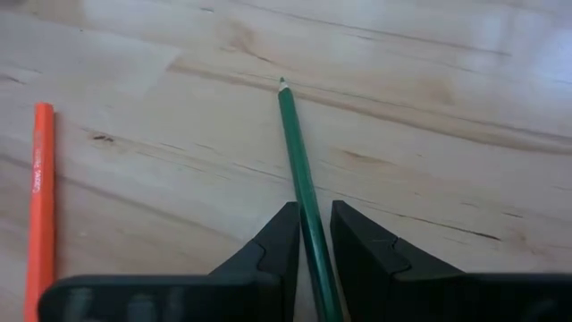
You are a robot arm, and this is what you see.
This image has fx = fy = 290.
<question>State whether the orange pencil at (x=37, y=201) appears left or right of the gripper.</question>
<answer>left</answer>
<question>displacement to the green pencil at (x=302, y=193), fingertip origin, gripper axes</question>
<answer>0.2 inches left / 0.2 inches up / 0.2 inches forward</answer>
